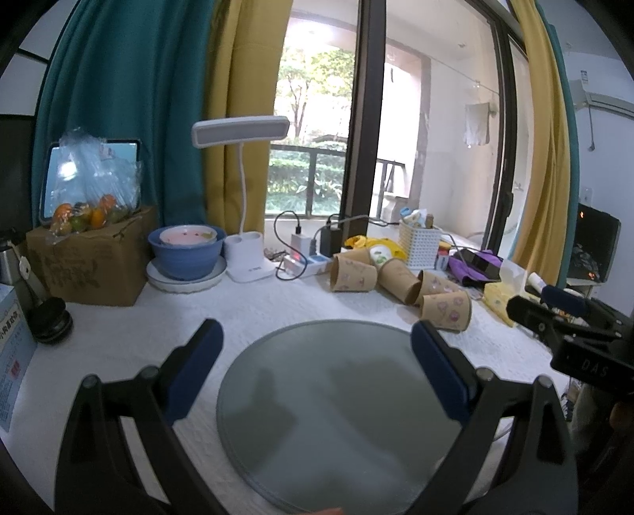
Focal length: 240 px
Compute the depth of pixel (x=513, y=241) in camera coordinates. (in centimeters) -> approx. 106.0 centimeters
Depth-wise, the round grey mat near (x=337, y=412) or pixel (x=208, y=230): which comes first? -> the round grey mat near (x=337, y=412)
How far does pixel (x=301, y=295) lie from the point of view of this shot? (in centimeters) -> approx. 46.5 centimeters
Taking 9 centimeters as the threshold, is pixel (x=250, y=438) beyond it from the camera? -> yes
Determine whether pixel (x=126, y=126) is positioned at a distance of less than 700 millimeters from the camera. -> yes
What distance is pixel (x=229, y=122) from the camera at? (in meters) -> approx. 0.301 meters
